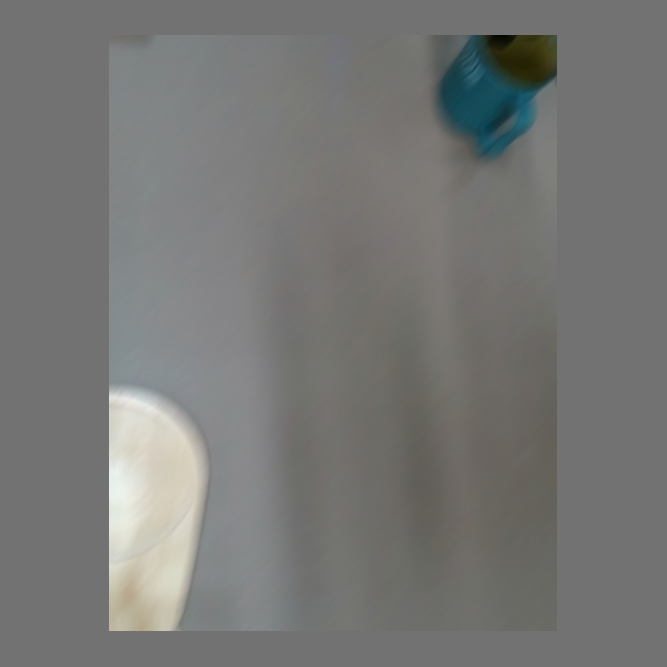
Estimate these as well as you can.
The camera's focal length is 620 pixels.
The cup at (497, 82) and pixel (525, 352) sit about 25 centimetres from each other.
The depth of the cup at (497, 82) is 53 centimetres.
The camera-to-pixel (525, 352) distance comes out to 59 centimetres.
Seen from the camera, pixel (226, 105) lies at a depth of 56 centimetres.
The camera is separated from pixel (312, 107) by 58 centimetres.
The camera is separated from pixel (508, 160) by 62 centimetres.
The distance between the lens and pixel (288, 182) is 56 centimetres.
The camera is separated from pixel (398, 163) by 59 centimetres.
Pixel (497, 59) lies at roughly 56 centimetres from the camera.
